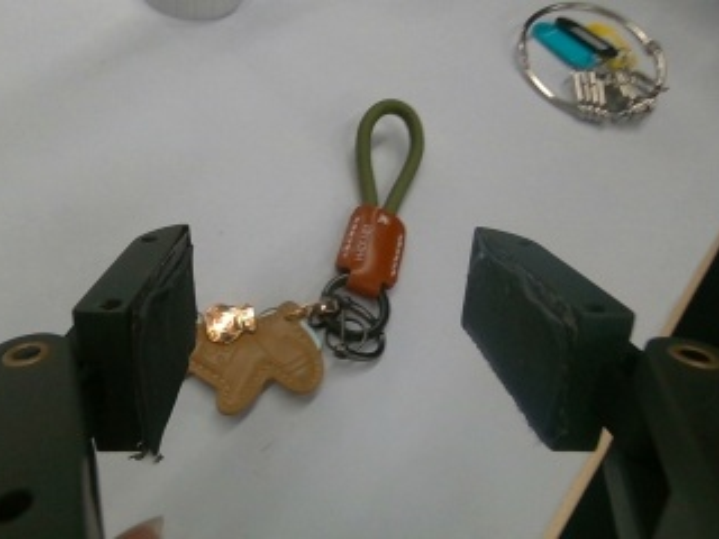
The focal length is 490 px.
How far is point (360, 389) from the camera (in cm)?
18.1
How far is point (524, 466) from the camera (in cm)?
17.9
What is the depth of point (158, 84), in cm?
23.7
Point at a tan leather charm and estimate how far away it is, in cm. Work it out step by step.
Pixel: (272, 353)
Edges: (195, 375), (314, 340)
Apparent size = sqrt((314 - 195)^2 + (375 - 340)^2) = 124 px
Physical size: about 4.4 cm
Distance = focal length * physical size / apparent size = 490 * 4.4 / 124 = 17.4 cm
